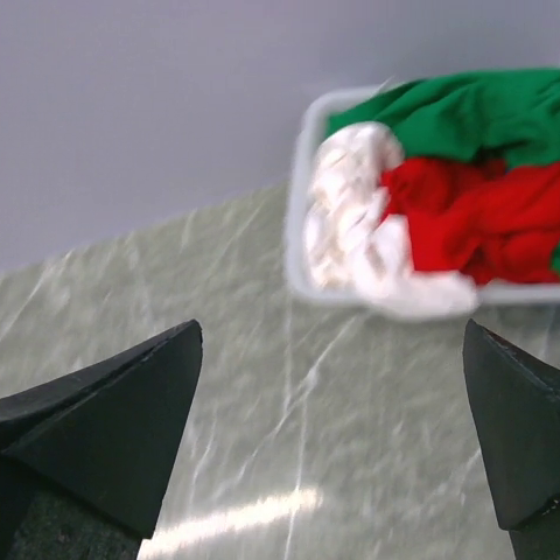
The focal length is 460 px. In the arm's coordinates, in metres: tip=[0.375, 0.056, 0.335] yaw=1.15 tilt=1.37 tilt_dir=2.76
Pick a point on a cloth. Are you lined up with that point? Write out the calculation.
Cloth: at (485, 222)
Going straight down, the gripper lands at: (405, 458)
Gap right in the picture ≈ 0.089 m
Gap up in the picture ≈ 0.183 m
Picture right, in the arm's axes = (cos(yaw), sin(yaw)) = (cos(1.15), sin(1.15)) = (0.408, 0.913)
Picture up, in the arm's axes = (-sin(yaw), cos(yaw)) = (-0.913, 0.408)
Move = gap right × picture right + gap up × picture up = 0.089 × (0.408, 0.913) + 0.183 × (-0.913, 0.408) = (-0.131, 0.156) m
New position = tip + move = (0.375, 0.056) + (-0.131, 0.156) = (0.244, 0.212) m
Distance to move = √((-0.131)² + 0.156²) = 0.204 m
Lined up (within 0.02 m)? 0.204 ≥ 0.02, so no
